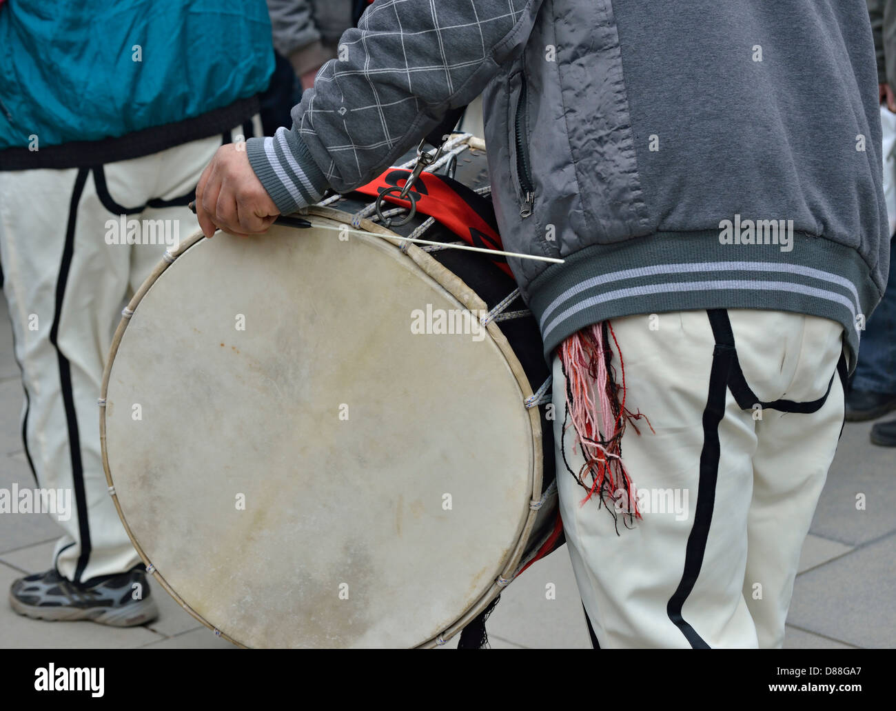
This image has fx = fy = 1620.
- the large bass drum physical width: 0.55 metres
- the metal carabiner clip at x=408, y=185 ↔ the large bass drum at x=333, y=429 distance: 0.32 metres
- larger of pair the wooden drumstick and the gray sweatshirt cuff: The wooden drumstick
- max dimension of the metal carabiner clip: 0.12 metres
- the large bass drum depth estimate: 2.02 metres
